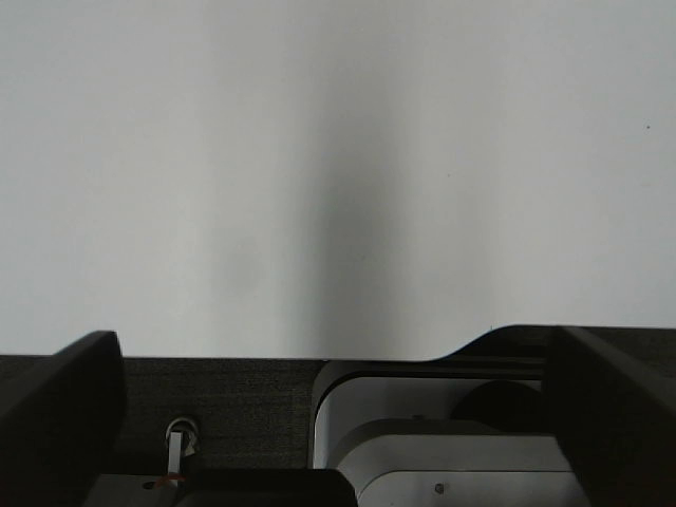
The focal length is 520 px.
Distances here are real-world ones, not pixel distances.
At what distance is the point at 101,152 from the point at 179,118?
4.5cm

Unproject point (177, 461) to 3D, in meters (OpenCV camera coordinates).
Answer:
(-0.346, 0.505, 1.152)

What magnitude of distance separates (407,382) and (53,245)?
0.78 meters

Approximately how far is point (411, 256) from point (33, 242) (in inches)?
8.21

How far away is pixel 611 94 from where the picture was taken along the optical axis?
0.31 metres

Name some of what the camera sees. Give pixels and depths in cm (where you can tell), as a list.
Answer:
- black textured plate (232,402): 118.3 cm
- pale grey rounded housing (424,432)

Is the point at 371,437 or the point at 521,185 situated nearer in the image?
the point at 521,185

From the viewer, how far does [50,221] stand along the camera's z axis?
0.939 ft

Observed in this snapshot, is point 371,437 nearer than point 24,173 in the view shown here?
No

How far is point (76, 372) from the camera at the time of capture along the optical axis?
0.324ft

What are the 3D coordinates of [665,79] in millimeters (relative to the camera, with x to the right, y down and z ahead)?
(195, -89, 311)

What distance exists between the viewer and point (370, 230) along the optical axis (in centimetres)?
29.8

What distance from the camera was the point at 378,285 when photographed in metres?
0.30

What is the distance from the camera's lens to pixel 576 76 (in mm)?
307

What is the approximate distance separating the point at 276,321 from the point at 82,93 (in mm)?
163

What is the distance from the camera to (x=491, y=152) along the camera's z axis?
303 millimetres

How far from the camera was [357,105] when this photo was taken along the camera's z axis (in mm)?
295

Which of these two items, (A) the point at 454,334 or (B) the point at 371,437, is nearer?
(A) the point at 454,334
